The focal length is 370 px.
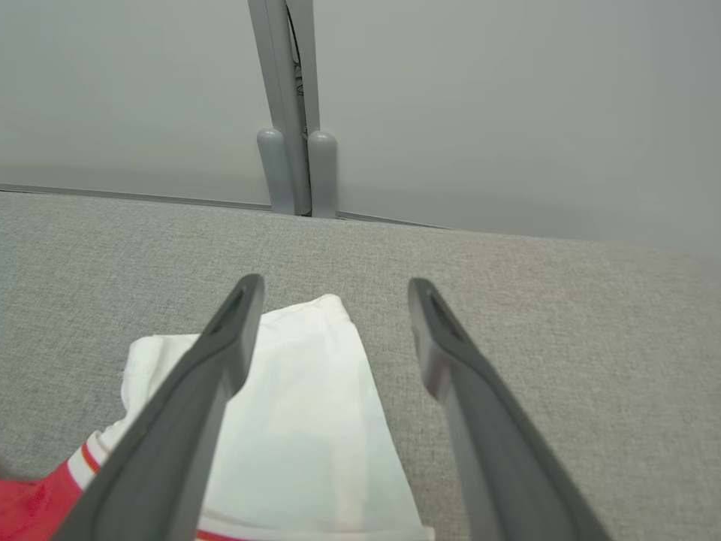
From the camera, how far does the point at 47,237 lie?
24.1 centimetres

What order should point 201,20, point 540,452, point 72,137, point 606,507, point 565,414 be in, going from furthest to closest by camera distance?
point 72,137 > point 201,20 > point 565,414 > point 606,507 > point 540,452

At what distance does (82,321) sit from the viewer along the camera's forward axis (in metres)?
0.200

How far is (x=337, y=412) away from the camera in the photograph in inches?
6.93

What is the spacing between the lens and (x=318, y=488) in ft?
0.524

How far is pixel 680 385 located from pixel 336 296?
189mm

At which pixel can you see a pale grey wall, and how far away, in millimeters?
[537,113], 423 millimeters

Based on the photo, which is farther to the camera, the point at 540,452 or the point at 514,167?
the point at 514,167

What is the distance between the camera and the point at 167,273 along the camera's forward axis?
0.223m

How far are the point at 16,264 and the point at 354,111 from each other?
368mm

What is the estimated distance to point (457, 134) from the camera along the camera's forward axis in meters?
0.458

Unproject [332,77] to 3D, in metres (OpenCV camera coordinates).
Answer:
(-0.032, -0.221, 0.412)

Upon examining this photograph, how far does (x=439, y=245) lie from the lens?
0.255m

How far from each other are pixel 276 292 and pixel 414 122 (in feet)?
1.065

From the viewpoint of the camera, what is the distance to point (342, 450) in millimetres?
168

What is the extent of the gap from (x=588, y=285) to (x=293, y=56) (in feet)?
1.246

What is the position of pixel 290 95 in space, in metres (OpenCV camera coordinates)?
(-0.087, -0.217, 0.446)

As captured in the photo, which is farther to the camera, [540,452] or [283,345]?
[283,345]
